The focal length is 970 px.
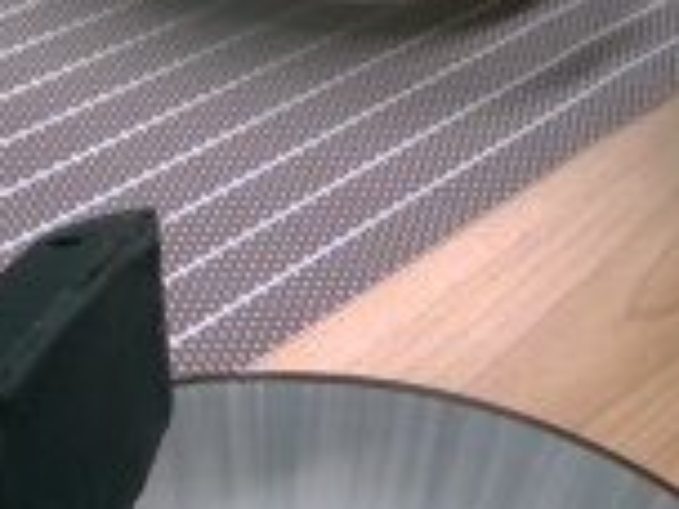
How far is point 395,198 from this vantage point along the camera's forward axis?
0.684 ft

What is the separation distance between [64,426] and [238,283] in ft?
0.38

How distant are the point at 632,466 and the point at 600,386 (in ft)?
0.18

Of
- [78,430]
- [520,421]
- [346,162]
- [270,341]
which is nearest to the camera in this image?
[78,430]

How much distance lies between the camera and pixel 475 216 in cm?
20.6

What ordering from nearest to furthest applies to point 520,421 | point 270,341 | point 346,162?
point 520,421 < point 270,341 < point 346,162

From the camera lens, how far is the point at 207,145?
21.4 cm

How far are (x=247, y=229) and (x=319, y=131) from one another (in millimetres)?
32

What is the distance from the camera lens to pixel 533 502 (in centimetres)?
13.4

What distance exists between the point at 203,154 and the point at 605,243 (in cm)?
8.9

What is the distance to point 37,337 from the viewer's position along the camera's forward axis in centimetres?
7.5

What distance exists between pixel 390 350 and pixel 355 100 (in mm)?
67

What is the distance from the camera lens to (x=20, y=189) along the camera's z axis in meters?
0.20

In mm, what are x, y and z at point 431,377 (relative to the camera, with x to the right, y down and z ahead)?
(18, 23, 182)

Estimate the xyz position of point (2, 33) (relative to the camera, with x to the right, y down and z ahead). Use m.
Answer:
(-0.079, -0.052, 0.232)

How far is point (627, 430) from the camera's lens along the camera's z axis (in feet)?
0.58

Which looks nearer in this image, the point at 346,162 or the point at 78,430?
the point at 78,430

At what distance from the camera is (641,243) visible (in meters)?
0.20

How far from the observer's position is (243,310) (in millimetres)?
190

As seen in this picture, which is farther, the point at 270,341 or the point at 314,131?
the point at 314,131

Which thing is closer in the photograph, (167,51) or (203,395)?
(203,395)

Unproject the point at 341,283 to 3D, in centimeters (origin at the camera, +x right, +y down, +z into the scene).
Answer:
(0.1, 0.6, 19.4)
